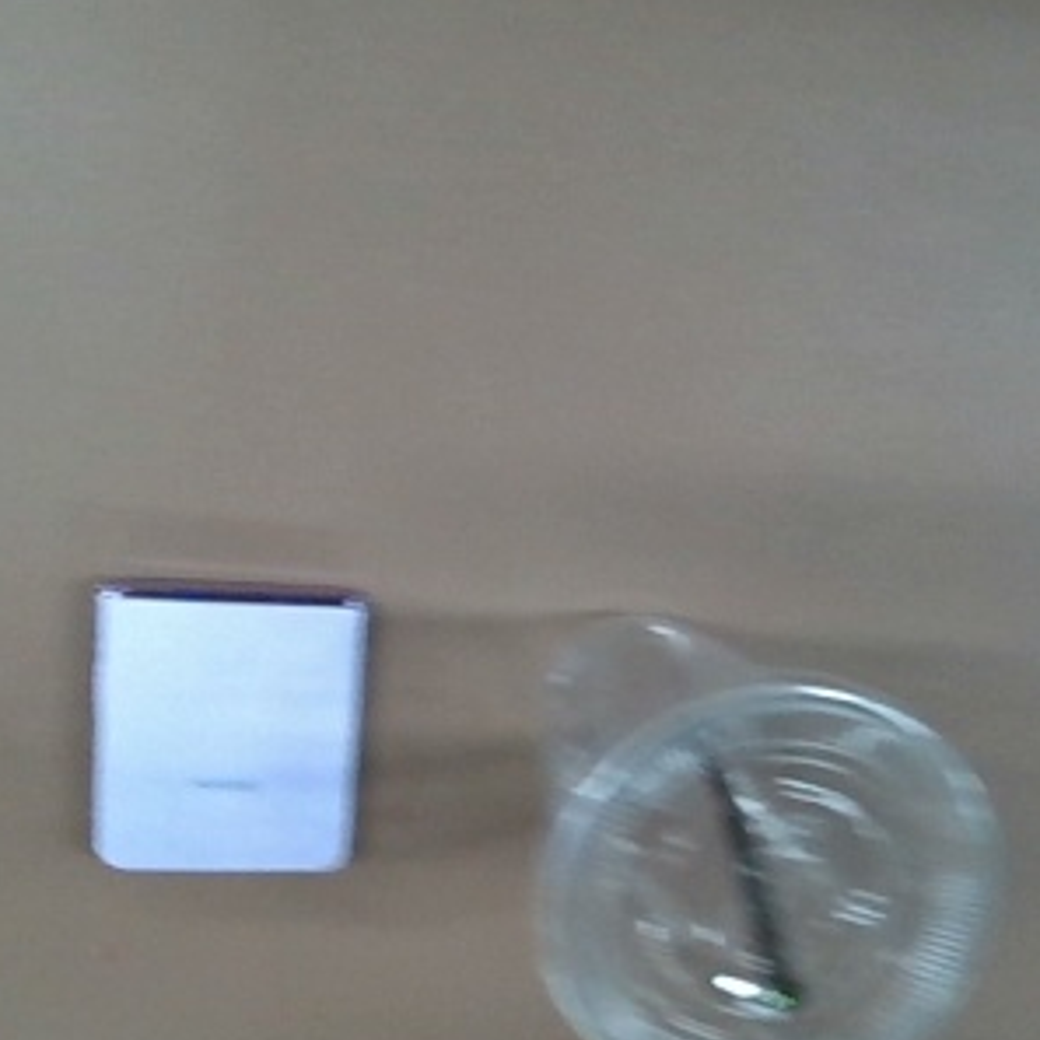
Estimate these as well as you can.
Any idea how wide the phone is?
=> 79 millimetres.
